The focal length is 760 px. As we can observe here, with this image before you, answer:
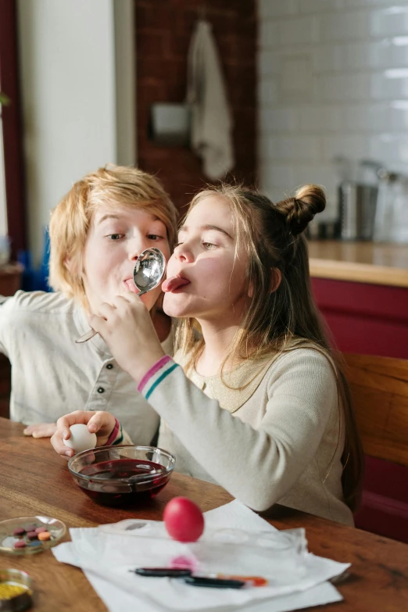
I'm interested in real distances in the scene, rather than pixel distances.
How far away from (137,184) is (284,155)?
200 centimetres

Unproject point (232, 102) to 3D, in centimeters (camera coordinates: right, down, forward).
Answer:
(13, -93, 350)

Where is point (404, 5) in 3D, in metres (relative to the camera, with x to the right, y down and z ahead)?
(0.77, -1.15, 2.94)

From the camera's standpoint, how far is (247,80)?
3.51 metres

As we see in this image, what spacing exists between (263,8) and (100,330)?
2840 mm

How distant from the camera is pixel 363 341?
2.37 metres

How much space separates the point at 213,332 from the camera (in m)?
1.32

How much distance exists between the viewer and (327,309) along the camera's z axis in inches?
96.9

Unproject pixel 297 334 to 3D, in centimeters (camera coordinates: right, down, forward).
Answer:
(16, 5, 129)

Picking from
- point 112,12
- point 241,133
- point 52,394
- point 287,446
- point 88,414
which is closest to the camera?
point 287,446

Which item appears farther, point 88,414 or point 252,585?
point 88,414

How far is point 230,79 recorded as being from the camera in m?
3.47

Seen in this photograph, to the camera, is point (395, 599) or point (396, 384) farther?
point (396, 384)

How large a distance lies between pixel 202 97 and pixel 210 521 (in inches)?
103

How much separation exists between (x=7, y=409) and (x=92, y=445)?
194 centimetres

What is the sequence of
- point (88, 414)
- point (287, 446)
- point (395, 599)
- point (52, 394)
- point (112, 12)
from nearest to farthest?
point (395, 599) < point (287, 446) < point (88, 414) < point (52, 394) < point (112, 12)

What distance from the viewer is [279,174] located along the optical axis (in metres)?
3.51

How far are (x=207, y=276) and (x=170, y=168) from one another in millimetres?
2196

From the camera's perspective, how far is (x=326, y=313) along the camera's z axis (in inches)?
97.6

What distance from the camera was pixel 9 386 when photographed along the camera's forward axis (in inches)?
117

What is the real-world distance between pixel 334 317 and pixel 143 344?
1537 mm

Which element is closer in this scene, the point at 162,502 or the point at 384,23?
the point at 162,502

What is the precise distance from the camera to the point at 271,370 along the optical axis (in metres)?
1.21
